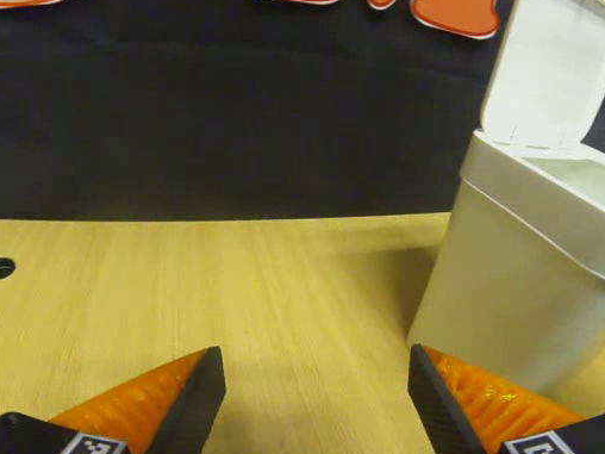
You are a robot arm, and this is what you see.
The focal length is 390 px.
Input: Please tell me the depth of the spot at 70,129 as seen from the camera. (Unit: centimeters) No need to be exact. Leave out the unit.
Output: 39
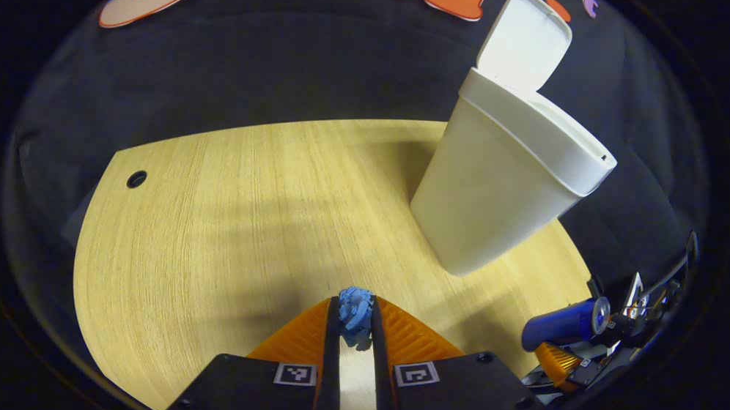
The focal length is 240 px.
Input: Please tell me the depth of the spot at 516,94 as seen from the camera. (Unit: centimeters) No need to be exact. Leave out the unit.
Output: 18
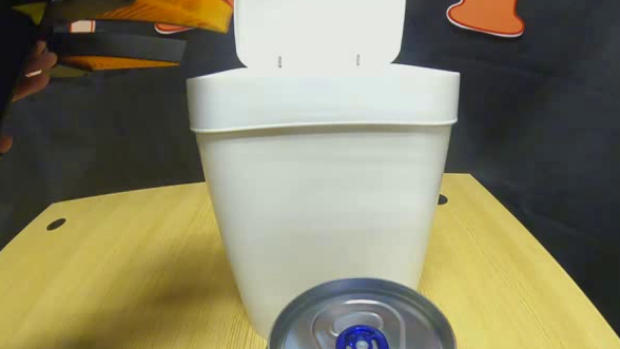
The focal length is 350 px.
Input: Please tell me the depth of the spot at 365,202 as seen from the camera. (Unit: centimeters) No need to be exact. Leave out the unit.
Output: 23
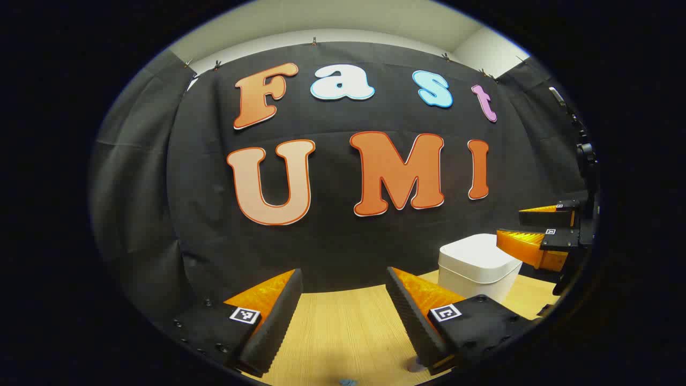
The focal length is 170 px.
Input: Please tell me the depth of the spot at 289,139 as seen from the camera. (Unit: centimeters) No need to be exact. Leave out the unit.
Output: 51
